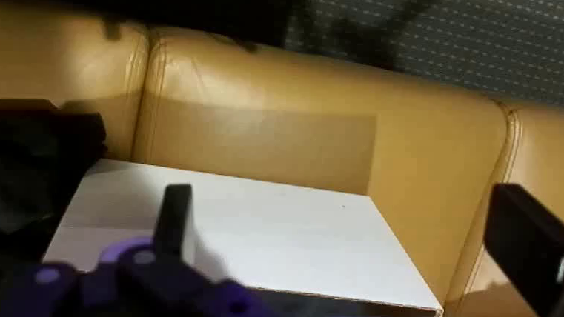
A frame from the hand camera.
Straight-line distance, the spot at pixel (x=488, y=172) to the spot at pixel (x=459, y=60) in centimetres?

47.4

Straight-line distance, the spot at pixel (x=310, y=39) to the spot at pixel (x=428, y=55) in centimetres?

30.1

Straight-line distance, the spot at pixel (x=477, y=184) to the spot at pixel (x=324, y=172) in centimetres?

28.9

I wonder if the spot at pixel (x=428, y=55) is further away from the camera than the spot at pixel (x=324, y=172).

Yes

